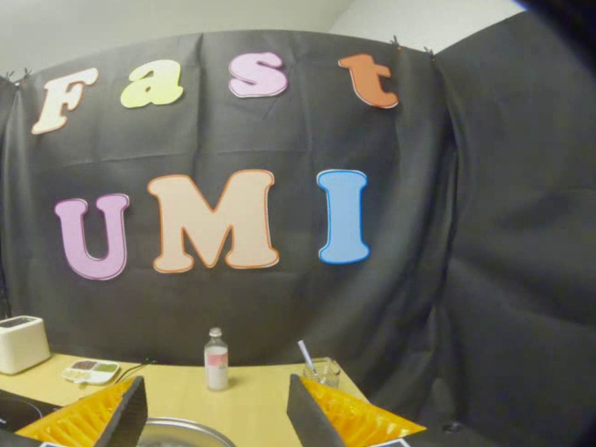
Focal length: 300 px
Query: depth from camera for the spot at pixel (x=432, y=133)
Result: About 90.7 centimetres.
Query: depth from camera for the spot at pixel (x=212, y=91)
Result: About 83.5 centimetres.
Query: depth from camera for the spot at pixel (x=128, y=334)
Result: About 76.2 centimetres.
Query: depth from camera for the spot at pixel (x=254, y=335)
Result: About 83.0 centimetres.
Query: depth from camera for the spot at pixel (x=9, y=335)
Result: About 44.3 centimetres.
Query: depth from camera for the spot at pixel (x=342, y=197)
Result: About 87.2 centimetres.
